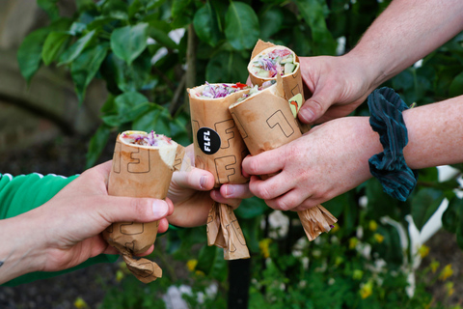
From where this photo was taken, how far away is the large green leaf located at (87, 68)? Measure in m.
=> 0.894
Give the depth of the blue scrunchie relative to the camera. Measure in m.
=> 0.661
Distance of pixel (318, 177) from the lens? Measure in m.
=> 0.722
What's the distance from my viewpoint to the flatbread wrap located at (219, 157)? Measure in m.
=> 0.730
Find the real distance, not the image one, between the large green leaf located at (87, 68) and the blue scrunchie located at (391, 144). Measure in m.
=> 0.461
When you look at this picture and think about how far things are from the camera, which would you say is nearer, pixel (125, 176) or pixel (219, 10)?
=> pixel (125, 176)
